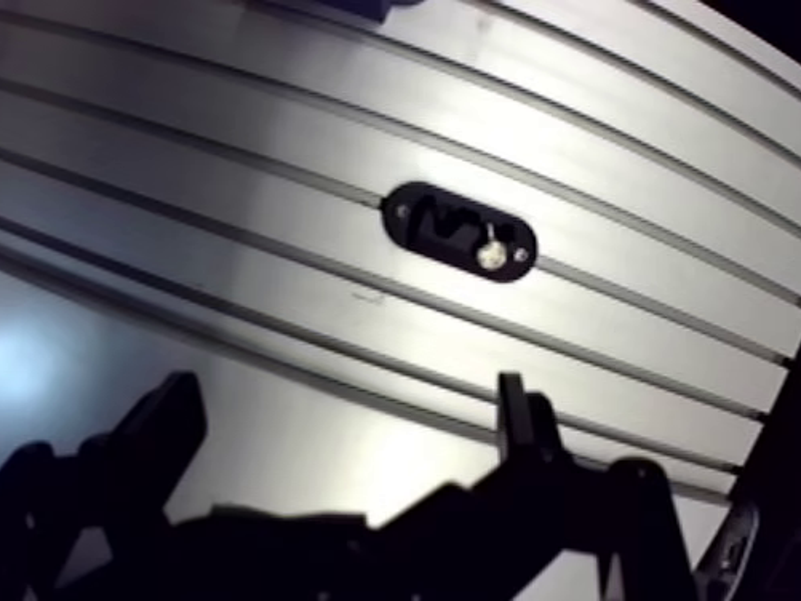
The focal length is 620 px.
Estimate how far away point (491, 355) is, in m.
0.422
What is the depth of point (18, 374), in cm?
37.8
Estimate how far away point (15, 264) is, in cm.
36.8
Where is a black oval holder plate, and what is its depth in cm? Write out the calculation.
Location: (437, 222)
Edge pixels: (381, 203), (534, 259)
Size in pixels = sqrt((534 - 381)**2 + (259 - 203)**2) = 163 px
Physical size ~ 10.5 cm
Distance = focal length * physical size / size in pixels = 620 * 10.5 / 163 = 39.9 cm
